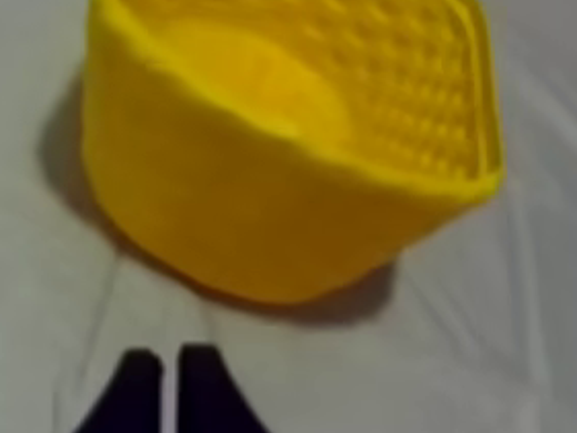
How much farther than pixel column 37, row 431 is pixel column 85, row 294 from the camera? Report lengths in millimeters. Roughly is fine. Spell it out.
Forty-six millimetres.
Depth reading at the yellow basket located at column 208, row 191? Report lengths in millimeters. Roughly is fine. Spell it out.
Two hundred ninety-four millimetres.
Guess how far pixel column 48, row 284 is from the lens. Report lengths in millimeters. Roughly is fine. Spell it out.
Three hundred fourteen millimetres.
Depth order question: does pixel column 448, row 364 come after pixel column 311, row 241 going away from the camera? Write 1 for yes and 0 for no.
1
